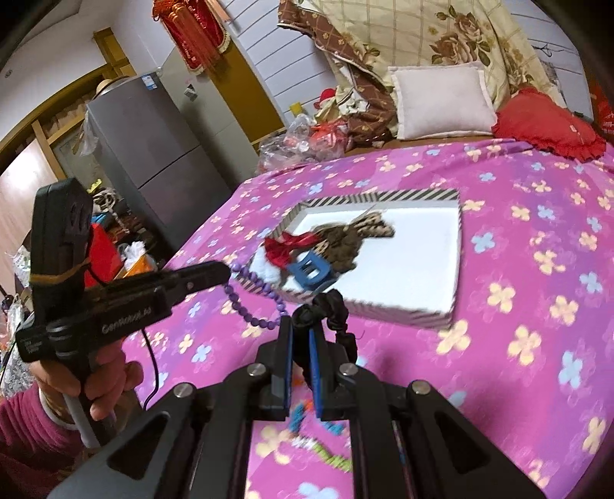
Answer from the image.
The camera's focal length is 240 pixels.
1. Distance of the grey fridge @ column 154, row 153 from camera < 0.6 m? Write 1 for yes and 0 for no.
0
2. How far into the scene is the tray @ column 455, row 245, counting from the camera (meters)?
Roughly 0.266 m
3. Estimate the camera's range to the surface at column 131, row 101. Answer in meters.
Roughly 0.918 m
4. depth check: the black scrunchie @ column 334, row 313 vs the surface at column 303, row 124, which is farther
The surface at column 303, row 124
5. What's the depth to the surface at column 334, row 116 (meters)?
Roughly 0.921 m
